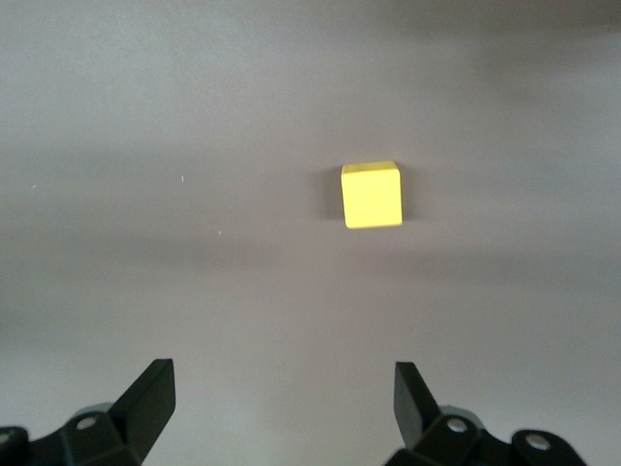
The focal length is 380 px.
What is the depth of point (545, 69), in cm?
32.1
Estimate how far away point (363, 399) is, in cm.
46.3
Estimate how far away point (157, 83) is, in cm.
36.1
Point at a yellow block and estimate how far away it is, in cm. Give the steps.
Position in the image: (372, 184)
Edge pixels: (342, 197), (399, 192)
Span in pixels = √((399 - 342)² + (197 - 192)²) = 57 px
Actual span ≈ 4.9 cm
Depth = focal length · actual span / span in pixels = 380 · 4.9 / 57 = 32.7 cm
